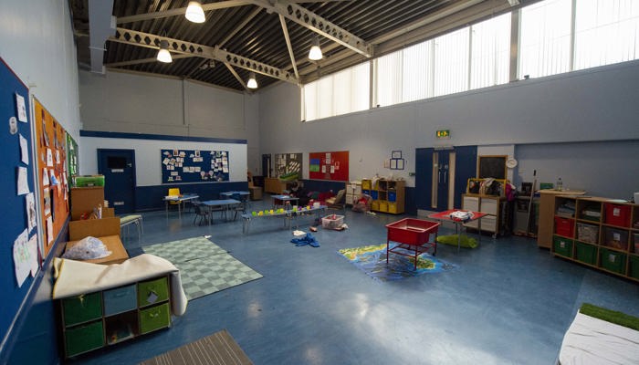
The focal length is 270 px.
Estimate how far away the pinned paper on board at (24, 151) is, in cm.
165.0
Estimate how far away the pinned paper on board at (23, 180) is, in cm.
155.7
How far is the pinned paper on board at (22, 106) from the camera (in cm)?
163.2
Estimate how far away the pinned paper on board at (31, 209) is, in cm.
170.2
